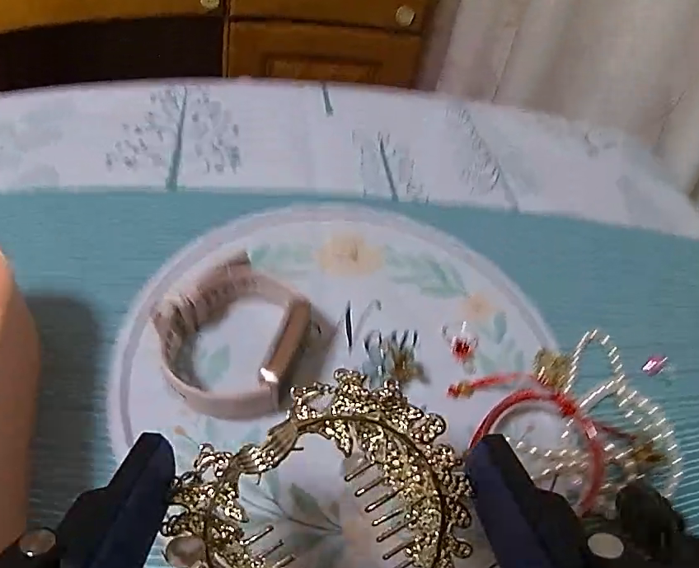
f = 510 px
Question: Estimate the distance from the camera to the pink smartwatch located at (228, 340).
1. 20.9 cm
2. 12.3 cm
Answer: 1

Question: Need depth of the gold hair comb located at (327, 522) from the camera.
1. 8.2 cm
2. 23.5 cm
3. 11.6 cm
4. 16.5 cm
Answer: 4

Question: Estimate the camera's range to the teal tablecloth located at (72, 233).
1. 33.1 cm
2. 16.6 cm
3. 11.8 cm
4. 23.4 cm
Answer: 4

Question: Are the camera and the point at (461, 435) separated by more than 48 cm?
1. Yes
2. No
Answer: 2

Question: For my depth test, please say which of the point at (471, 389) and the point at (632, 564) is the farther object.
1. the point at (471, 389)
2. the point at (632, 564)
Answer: 1

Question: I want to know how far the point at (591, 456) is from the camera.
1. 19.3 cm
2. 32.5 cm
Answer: 1

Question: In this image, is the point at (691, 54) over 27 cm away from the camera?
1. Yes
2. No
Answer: 1

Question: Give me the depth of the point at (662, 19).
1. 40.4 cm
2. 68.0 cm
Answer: 1

